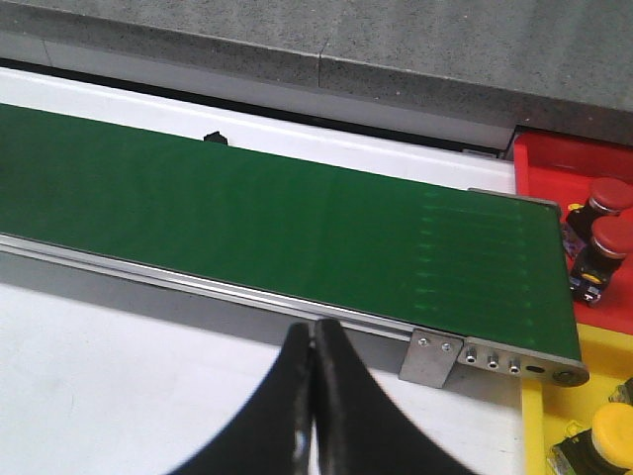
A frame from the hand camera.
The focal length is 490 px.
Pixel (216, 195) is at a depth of 406 mm.
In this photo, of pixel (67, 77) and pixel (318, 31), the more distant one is pixel (67, 77).
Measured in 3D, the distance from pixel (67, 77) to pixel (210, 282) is 474 mm.
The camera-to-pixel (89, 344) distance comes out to 386 mm.
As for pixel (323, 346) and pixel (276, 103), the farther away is pixel (276, 103).
